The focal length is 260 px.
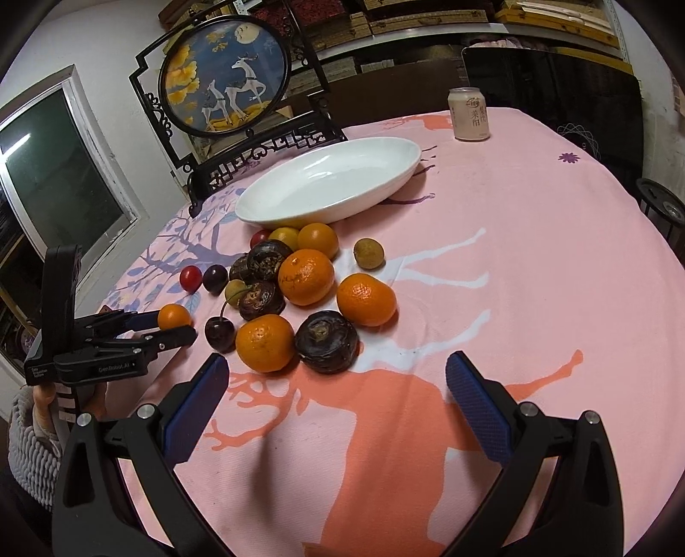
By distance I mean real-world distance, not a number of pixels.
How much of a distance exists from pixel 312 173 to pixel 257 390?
1.149ft

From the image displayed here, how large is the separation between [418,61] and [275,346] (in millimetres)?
1286

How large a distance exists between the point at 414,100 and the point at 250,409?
123.0cm

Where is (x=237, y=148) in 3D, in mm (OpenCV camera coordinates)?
(-232, -302, 519)

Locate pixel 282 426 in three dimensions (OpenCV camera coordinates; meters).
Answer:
(-0.033, 0.087, 0.137)

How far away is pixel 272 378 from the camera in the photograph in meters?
0.168

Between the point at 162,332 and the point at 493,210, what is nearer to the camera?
the point at 162,332

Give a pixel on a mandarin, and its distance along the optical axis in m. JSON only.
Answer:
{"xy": [266, 343], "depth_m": 0.151}

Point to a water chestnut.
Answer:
(328, 341)

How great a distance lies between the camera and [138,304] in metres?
0.328

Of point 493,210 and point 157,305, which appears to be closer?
point 493,210

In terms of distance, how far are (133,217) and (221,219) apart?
1.220m

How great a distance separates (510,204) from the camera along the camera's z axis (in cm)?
20.7

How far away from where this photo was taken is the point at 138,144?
3.224ft

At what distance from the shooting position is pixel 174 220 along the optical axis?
561 millimetres

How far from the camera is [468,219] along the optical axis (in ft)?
0.707

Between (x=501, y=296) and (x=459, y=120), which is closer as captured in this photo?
(x=501, y=296)

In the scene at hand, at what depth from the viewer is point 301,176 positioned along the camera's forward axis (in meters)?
0.410

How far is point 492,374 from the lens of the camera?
119mm
